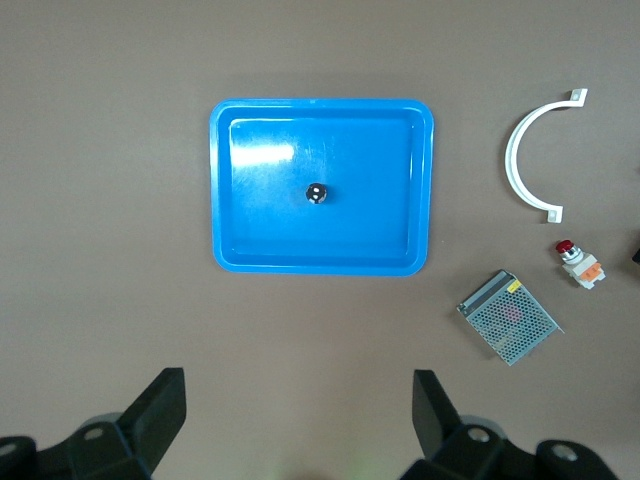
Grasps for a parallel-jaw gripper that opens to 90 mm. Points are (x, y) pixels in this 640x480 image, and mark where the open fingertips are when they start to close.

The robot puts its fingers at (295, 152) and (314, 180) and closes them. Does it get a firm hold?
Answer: No

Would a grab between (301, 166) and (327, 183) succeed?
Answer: No

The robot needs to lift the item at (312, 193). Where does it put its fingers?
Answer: [[309, 178], [324, 206]]

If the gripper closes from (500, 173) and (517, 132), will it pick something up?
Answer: No

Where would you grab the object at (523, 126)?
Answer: [[497, 152], [518, 154]]

